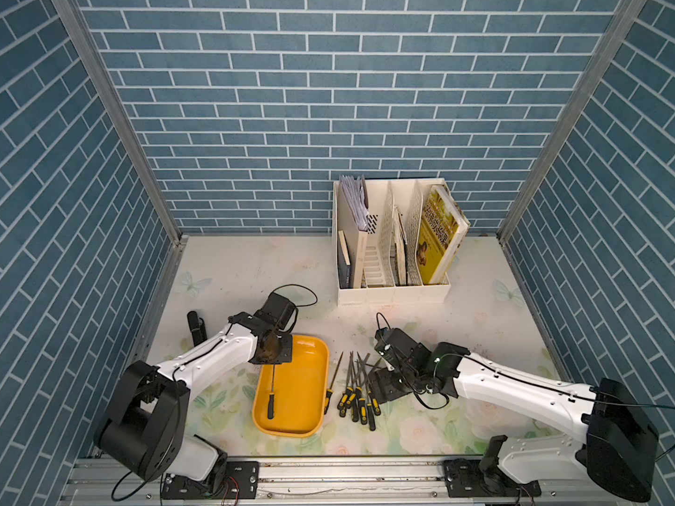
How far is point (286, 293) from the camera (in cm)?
108.4
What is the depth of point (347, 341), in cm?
97.1
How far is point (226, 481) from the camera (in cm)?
74.2
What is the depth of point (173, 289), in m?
1.086
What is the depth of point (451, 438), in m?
0.813
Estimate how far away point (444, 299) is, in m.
1.041
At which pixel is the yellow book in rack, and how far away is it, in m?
(444, 227), 0.941 m
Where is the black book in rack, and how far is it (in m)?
(345, 271), 0.933 m
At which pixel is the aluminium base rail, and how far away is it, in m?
(390, 493), 0.741 m
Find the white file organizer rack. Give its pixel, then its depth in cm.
(389, 247), 103.2 cm
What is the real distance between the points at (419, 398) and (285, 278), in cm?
57.0
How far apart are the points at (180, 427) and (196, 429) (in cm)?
42.4
